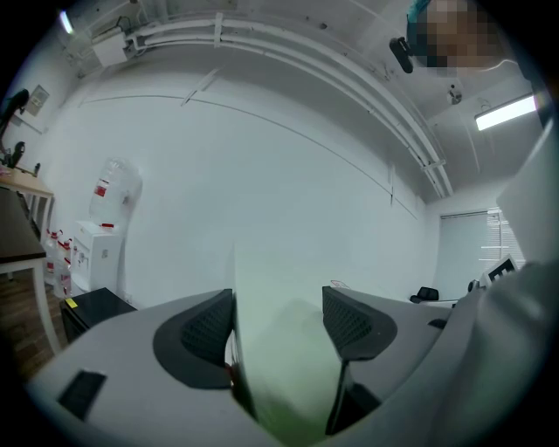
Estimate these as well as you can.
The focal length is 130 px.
Prompt: Taking depth into account, what's the distance between the point at (299, 245) and the point at (244, 122)?
Response: ~1119 millimeters

Prompt: Say which is nearer to the lens: the point at (347, 264) or the point at (396, 206).
Response: the point at (347, 264)

Prompt: At what distance from the camera does the point at (299, 245) appear?
Response: ~984 millimeters

Prompt: What's the depth to the point at (209, 141)?
Response: ~853 millimeters

Prompt: From the camera, how far is the point at (244, 122)?
Response: ~935 millimeters

